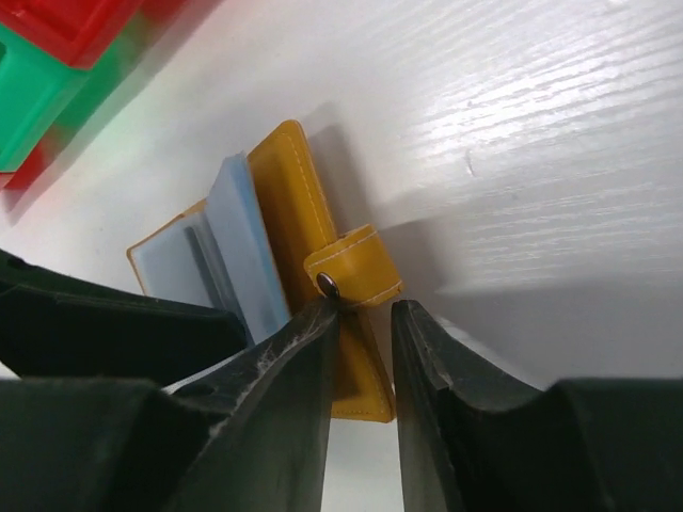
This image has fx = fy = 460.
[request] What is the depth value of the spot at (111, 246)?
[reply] 28.9 cm
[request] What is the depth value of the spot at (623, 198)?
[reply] 11.3 cm
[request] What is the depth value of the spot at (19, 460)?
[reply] 3.1 cm
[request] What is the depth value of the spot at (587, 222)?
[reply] 11.9 cm
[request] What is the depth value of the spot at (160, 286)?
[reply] 24.4 cm
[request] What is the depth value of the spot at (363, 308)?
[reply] 14.1 cm
